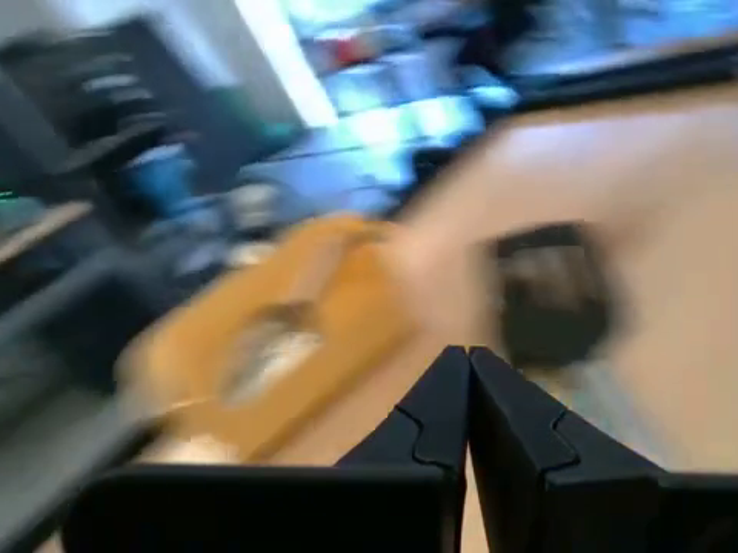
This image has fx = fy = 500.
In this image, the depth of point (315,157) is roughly 404.7 centimeters.
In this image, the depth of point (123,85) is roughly 297.4 centimeters.
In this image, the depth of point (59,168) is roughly 267.9 centimeters.
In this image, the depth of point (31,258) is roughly 253.6 centimeters.
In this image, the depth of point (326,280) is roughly 45.4 centimeters.
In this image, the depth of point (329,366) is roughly 36.5 centimeters.
